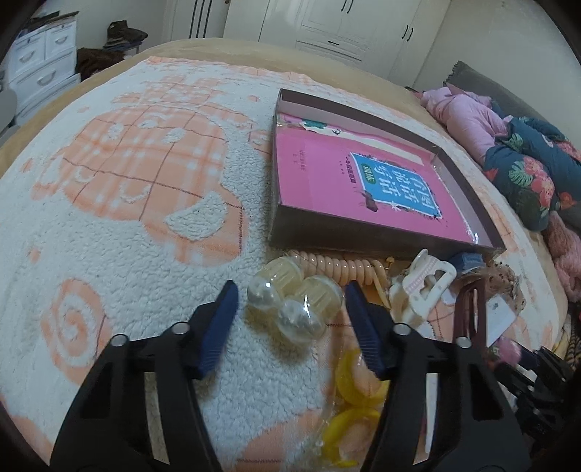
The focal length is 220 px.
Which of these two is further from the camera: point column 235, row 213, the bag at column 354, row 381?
point column 235, row 213
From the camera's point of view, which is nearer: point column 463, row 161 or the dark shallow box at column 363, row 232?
the dark shallow box at column 363, row 232
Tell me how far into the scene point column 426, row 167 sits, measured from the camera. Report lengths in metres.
0.324 m
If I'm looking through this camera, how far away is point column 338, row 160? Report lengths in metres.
0.240 m
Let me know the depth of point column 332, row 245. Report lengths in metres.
0.147 m
